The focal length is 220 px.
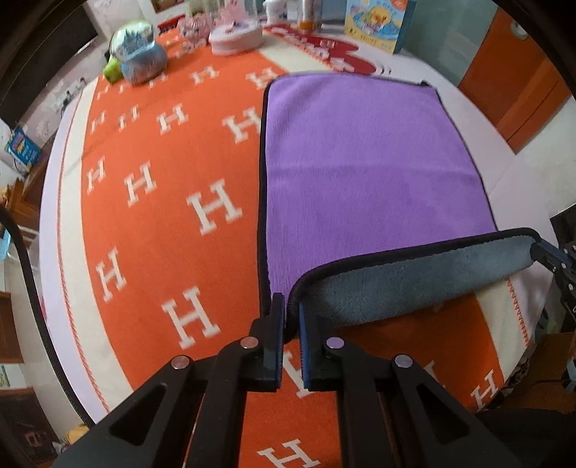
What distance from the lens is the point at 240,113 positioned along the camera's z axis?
242mm

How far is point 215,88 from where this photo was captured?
0.26 m

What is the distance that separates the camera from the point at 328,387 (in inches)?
2.42

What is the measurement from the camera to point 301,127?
0.22m

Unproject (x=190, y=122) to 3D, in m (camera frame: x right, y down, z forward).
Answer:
(-0.128, -0.162, 0.243)

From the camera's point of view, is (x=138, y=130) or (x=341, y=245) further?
(x=138, y=130)

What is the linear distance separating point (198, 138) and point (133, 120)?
16.8 centimetres

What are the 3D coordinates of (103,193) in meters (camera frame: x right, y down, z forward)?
(-0.256, -0.070, 0.224)

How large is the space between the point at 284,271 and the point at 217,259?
0.06 m

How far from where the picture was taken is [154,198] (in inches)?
8.49

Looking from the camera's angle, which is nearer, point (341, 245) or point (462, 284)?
point (462, 284)

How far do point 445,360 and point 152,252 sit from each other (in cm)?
32.2

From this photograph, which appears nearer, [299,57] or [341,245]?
[341,245]

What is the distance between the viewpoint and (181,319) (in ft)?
0.60

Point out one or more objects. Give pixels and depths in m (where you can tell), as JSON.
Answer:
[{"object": "globe", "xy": [138, 55]}, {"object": "towel", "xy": [360, 162], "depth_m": 0.210}]

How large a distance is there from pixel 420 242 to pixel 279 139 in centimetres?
17.9

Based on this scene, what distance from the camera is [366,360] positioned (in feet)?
0.20

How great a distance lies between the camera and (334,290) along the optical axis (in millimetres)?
119
